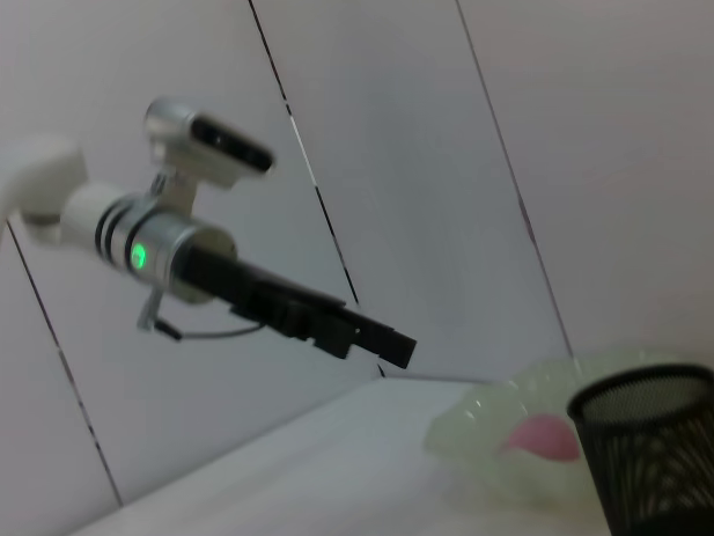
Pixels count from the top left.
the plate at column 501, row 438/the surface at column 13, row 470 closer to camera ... plate at column 501, row 438
